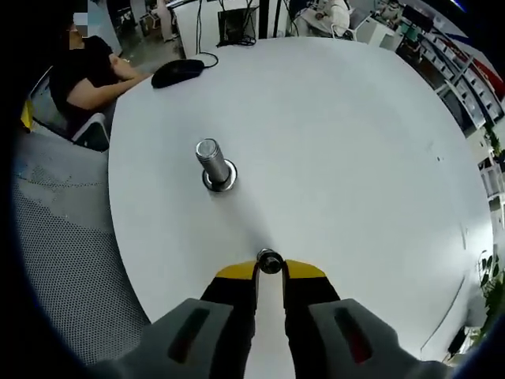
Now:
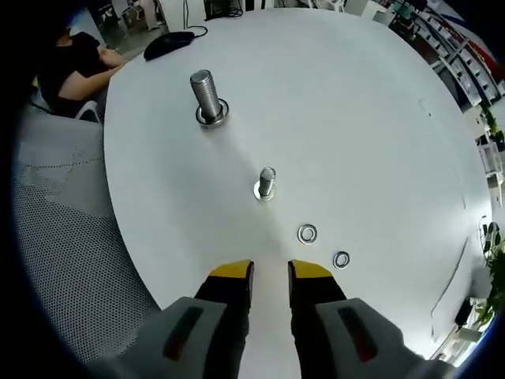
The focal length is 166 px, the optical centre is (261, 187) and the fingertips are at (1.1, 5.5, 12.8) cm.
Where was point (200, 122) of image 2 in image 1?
[207, 186]
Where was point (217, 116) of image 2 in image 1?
[225, 182]
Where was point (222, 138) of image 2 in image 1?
[228, 201]
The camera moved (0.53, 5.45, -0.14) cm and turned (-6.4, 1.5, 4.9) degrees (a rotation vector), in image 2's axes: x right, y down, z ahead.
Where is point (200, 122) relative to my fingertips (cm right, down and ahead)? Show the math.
In image 1: (207, 186)
Lens distortion: too large to triangulate
Depth ~ 16.2 cm
Right of the camera ~ -6.6 cm
Down from the camera ~ -7.1 cm
Offset = (right, down, depth) - fingertips = (-6.6, -7.1, 16.2) - (1.1, 5.5, 12.8) = (-7.7, -12.6, 3.4) cm
Would the fingertips close on that exact spot? no
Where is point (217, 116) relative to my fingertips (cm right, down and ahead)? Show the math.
In image 1: (225, 182)
Lens distortion: too large to triangulate
Depth ~ 15.5 cm
Right of the camera ~ -4.5 cm
Down from the camera ~ -7.3 cm
Offset = (right, down, depth) - fingertips = (-4.5, -7.3, 15.5) - (1.1, 5.5, 12.8) = (-5.6, -12.8, 2.7) cm
Would the fingertips close on that exact spot? no
